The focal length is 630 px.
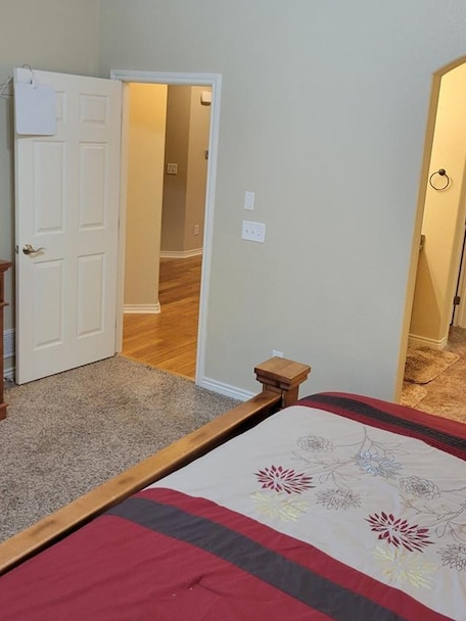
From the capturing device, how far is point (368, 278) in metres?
3.44

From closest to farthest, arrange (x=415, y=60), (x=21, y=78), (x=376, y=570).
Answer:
(x=376, y=570)
(x=415, y=60)
(x=21, y=78)

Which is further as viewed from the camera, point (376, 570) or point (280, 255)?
point (280, 255)

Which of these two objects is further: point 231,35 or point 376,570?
point 231,35

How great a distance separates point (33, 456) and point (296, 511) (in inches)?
81.1

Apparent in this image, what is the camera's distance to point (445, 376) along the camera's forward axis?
4.66m

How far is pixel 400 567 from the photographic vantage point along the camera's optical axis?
149 centimetres

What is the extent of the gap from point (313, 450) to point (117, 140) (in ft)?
9.79

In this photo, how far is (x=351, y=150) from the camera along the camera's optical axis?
3358 millimetres

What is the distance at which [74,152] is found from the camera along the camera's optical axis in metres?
4.02

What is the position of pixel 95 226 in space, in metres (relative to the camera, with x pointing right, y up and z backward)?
(-0.94, 0.58, -4.29)

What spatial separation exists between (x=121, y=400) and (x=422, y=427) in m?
2.31

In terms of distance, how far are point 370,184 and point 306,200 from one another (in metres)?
0.41

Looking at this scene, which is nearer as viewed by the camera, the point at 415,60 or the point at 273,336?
the point at 415,60

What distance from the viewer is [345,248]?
3.49 m

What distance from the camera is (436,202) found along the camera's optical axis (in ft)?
16.7

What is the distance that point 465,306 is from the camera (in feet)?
19.1

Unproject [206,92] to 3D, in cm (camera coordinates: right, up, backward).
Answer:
(-32, 267, -756)

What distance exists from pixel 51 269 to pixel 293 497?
2.81 meters

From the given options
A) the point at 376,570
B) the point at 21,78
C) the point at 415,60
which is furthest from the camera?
the point at 21,78

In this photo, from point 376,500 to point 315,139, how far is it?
2.28m

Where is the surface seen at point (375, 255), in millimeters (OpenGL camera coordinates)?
(781, 299, -3391)

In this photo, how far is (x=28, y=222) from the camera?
12.7 ft
